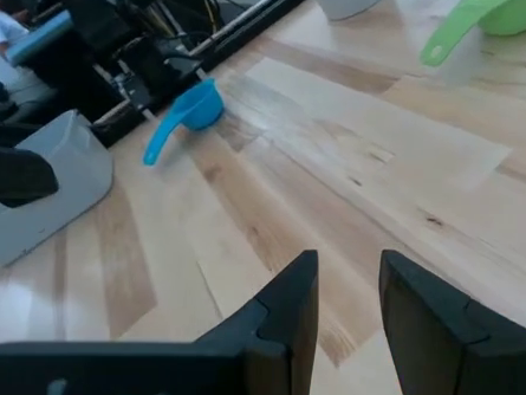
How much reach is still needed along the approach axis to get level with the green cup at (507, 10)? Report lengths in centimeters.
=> 24.8 cm from the fingertips.
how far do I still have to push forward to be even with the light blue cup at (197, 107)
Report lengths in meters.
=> Roughly 0.385 m ahead of the tips.
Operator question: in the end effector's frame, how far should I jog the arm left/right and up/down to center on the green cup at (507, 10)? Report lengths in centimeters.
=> You'd move 14.5 cm right and 9.5 cm up.
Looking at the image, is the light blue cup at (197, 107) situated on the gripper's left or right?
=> Left for the light blue cup at (197, 107).
